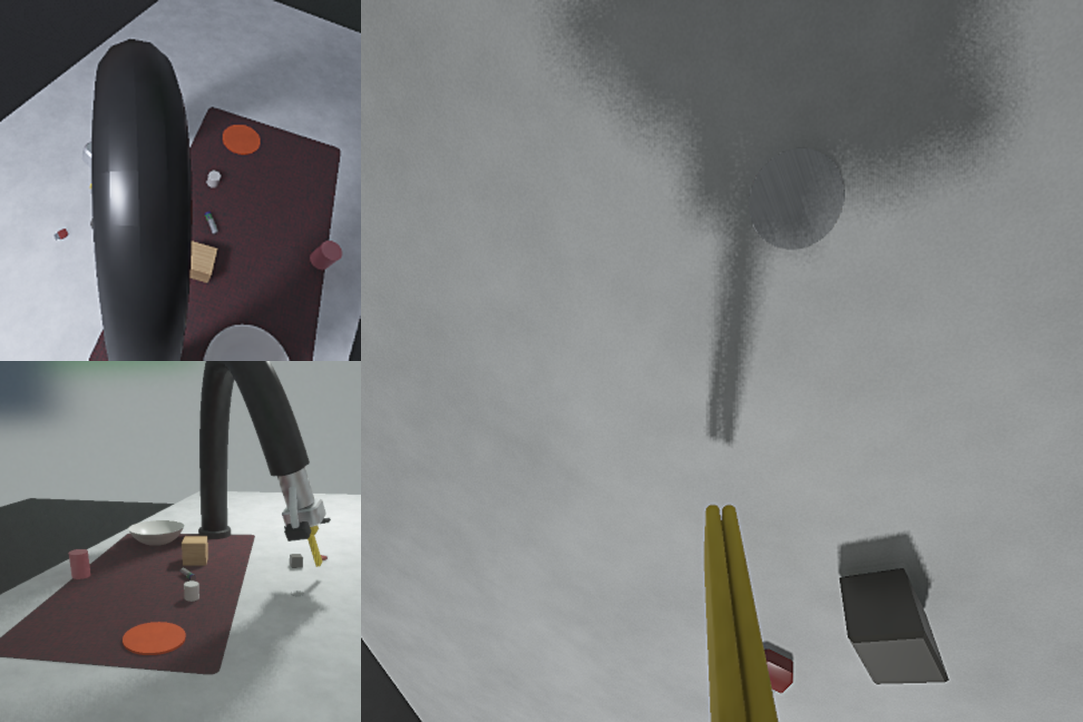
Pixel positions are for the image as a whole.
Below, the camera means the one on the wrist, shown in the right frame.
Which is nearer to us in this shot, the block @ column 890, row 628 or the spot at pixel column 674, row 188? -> spot at pixel column 674, row 188
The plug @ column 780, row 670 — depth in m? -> 0.167
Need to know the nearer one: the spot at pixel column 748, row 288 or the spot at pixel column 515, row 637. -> spot at pixel column 748, row 288
